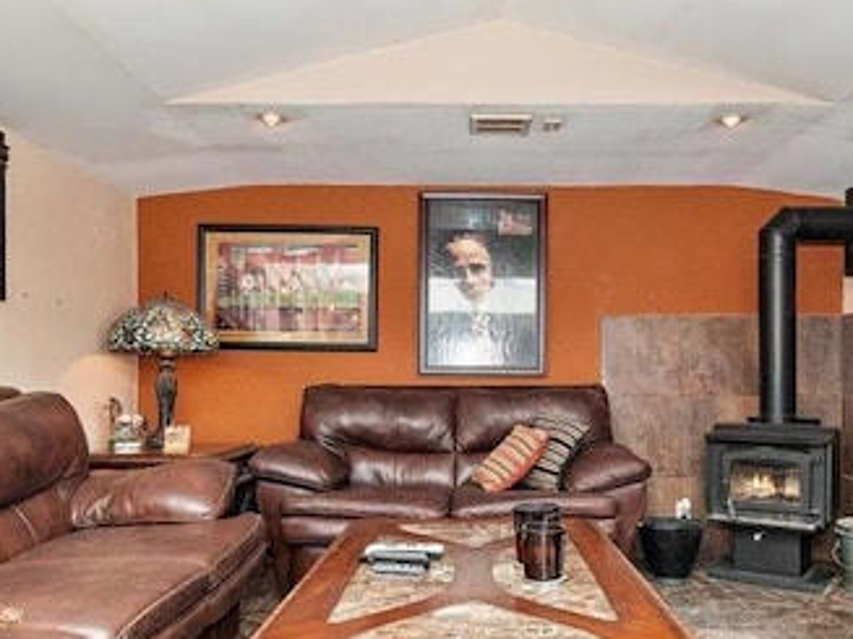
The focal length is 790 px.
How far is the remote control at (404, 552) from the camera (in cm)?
214.2
